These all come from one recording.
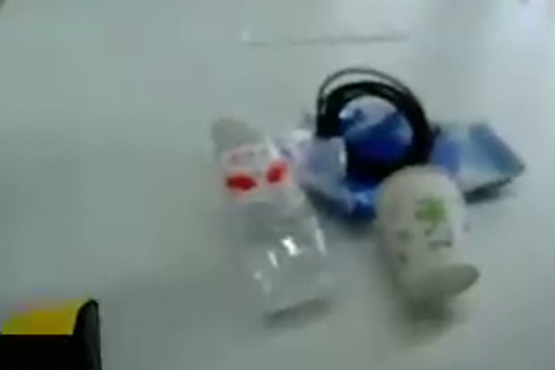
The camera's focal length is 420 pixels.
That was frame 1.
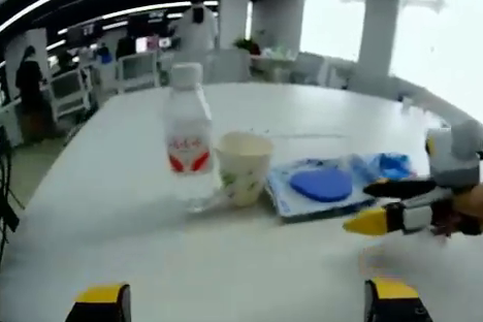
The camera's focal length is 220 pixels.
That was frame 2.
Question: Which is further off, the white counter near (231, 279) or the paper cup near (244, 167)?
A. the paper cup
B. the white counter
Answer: A. the paper cup

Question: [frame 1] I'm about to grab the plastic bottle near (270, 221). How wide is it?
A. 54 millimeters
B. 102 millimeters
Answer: A. 54 millimeters

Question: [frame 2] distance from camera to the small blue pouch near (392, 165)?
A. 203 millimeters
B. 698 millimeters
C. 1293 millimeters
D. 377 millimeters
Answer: D. 377 millimeters

